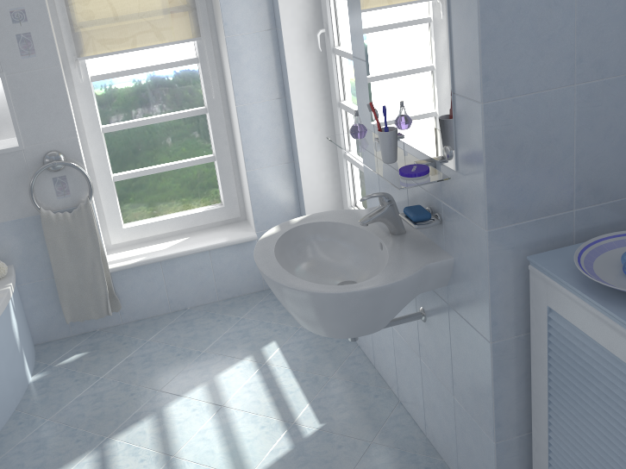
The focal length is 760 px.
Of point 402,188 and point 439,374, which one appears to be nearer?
point 402,188

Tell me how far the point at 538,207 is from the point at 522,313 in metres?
0.30

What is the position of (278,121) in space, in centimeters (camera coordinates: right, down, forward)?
(-17, -56, 377)

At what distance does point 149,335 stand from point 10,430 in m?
0.82

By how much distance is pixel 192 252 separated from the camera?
383 centimetres

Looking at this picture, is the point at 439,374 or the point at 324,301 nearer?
the point at 324,301

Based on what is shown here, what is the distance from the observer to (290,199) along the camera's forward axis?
12.9 feet

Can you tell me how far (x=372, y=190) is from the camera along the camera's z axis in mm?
2784

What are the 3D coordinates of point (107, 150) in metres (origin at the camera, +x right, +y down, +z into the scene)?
(-1.03, -0.42, 3.78)

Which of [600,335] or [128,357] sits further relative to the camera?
[128,357]

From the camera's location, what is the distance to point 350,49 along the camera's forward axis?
3308mm

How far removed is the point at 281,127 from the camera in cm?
379

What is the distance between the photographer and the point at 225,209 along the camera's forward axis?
405 cm

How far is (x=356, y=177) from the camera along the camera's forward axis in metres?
3.63

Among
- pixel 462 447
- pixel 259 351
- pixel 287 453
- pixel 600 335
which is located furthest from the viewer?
pixel 259 351

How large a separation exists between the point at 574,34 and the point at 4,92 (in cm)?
250

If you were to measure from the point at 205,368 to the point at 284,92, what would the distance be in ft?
4.52

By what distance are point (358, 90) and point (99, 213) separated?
1.77m

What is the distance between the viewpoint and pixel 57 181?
11.7ft

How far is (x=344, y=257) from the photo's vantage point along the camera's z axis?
256 centimetres

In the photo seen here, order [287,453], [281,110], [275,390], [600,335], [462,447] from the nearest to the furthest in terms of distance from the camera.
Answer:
[600,335] → [462,447] → [287,453] → [275,390] → [281,110]

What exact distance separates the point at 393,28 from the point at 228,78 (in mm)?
1585

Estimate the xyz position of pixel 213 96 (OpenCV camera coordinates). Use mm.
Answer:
(-499, -693, 3801)
